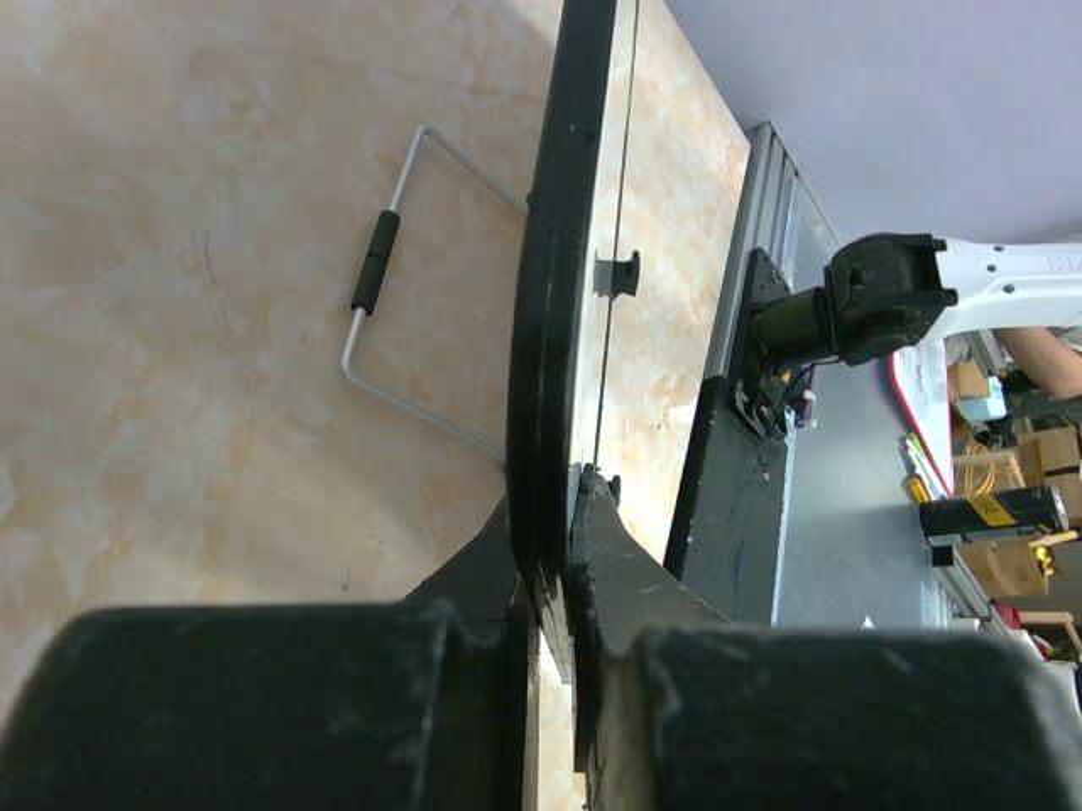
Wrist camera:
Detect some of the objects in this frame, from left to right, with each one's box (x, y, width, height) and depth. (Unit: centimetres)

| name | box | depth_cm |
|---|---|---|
| bent metal wire handle | [342, 125, 185, 336] | 29.9 |
| black cylindrical can | [920, 485, 148, 61] | 73.7 |
| cardboard box | [955, 539, 93, 59] | 236.9 |
| yellow marker | [967, 495, 49, 32] | 75.2 |

